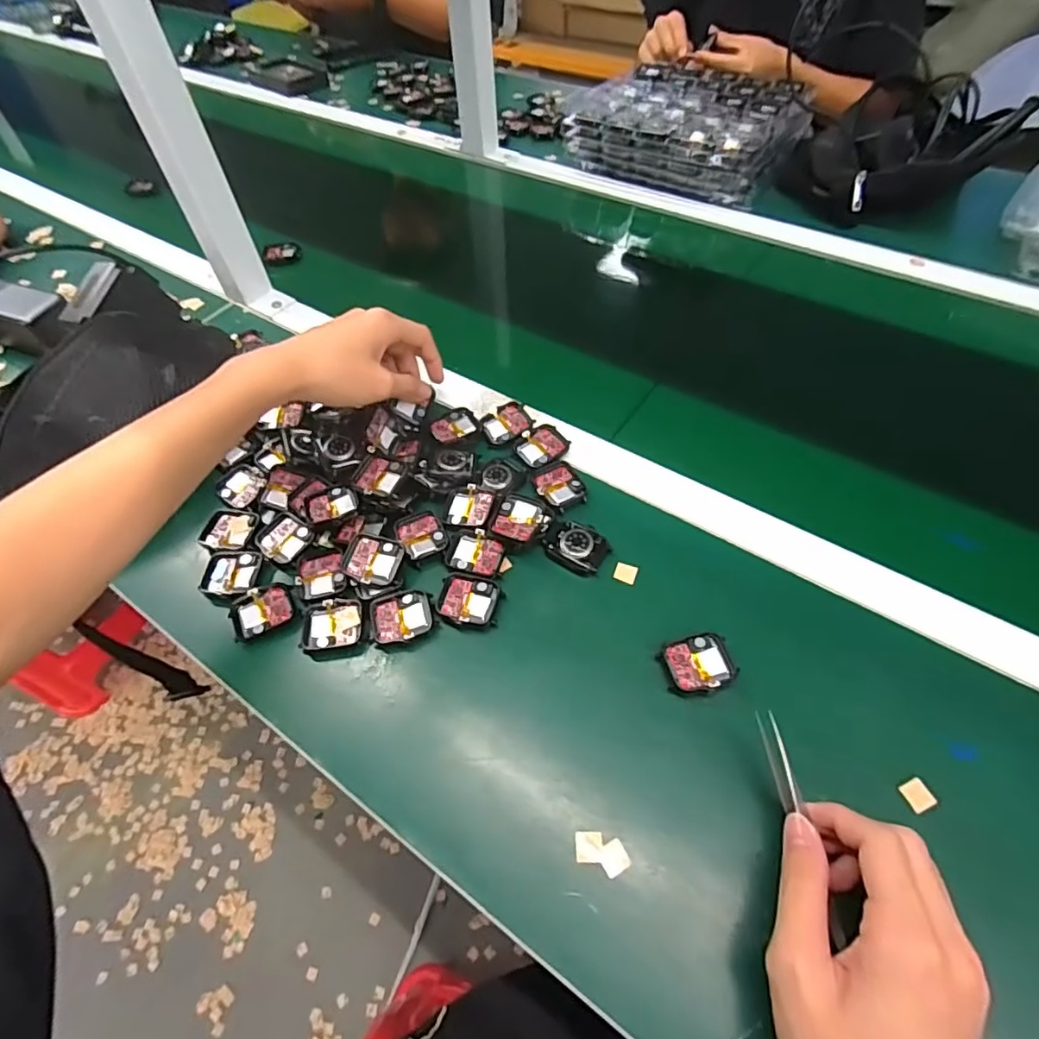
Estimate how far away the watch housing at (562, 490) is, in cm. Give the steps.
Opposite edges: (549, 465), (570, 508)
Real span ~ 4.0 cm
Span in pixels = sqrt((570 - 549)**2 + (508 - 465)**2) = 48 px
Focal length ~ 570 px
Depth = focal length * real span / span in pixels = 570 * 4.0 / 48 = 47.5 cm
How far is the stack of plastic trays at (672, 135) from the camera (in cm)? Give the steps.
Opposite edges: (565, 104), (795, 145)
Real span ~ 33.5 cm
Span in pixels = sqrt((795 - 565)**2 + (145 - 104)**2) = 234 px
Depth = focal length * real span / span in pixels = 570 * 33.5 / 234 = 81.6 cm
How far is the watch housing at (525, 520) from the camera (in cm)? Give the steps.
Opposite edges: (496, 508), (544, 533)
Real span ~ 4.3 cm
Span in pixels = sqrt((544 - 496)**2 + (533 - 508)**2) = 54 px
Depth = focal length * real span / span in pixels = 570 * 4.3 / 54 = 45.4 cm
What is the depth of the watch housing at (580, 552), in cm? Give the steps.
Opposite edges: (548, 528), (603, 563)
Real span ~ 5.0 cm
Span in pixels = sqrt((603 - 548)**2 + (563 - 528)**2) = 65 px
Depth = focal length * real span / span in pixels = 570 * 5.0 / 65 = 43.8 cm
